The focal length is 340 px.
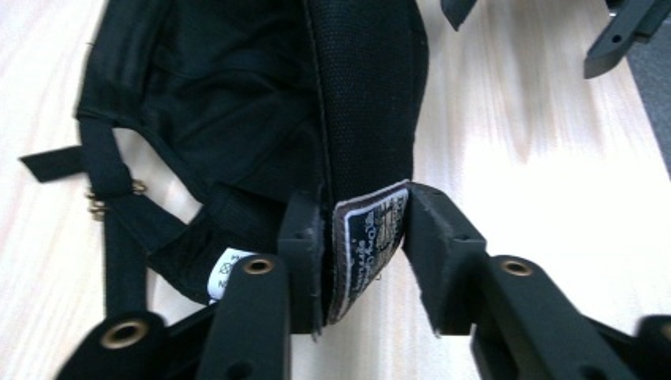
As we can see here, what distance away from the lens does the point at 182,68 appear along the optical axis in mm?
209

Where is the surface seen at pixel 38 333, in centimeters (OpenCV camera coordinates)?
(-14.3, 6.9, 16.4)

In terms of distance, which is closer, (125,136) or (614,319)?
(614,319)

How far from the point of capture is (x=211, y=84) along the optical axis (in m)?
0.208

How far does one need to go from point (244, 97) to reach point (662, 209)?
8.88 inches

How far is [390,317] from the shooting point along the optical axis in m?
0.154

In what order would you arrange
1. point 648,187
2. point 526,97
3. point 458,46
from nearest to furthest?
point 648,187
point 526,97
point 458,46

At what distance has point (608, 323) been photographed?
14.5 cm

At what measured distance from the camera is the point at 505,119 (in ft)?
0.631

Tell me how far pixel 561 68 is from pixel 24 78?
0.357m

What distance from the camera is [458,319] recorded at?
0.079 meters

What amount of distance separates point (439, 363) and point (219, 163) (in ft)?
0.486

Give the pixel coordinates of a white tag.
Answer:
(223, 274)

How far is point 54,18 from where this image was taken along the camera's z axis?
0.878 feet

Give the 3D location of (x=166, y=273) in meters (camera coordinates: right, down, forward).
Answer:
(-0.082, 0.040, 0.167)

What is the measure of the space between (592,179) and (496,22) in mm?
119

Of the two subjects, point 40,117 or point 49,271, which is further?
point 40,117

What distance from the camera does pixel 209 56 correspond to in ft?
0.693

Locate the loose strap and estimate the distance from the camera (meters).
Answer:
(109,190), 0.181 meters
